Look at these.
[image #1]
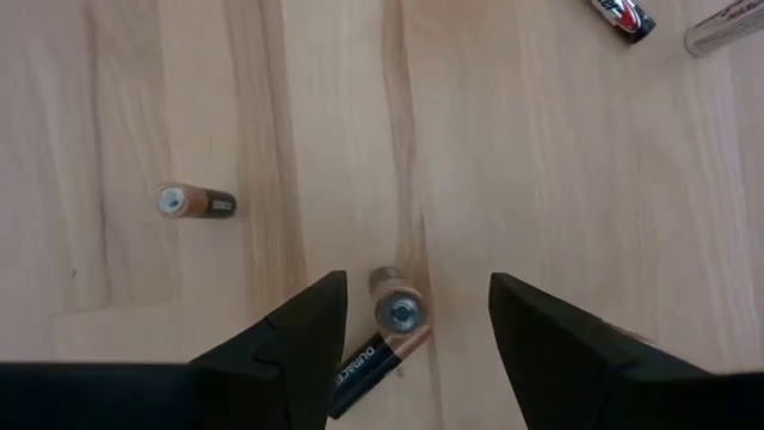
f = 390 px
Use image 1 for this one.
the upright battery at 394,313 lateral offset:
left by 8 mm
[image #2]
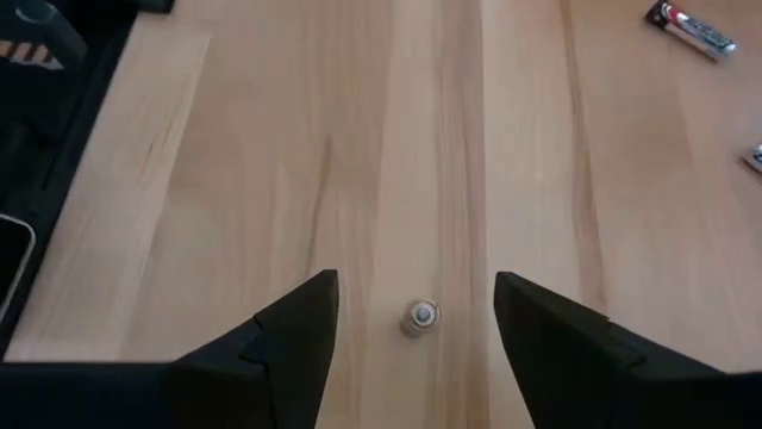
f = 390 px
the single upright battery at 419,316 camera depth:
148 mm
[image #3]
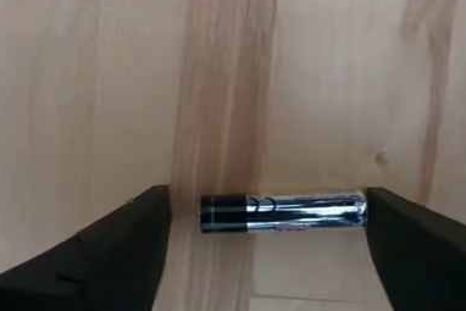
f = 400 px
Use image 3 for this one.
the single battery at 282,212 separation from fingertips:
10 mm
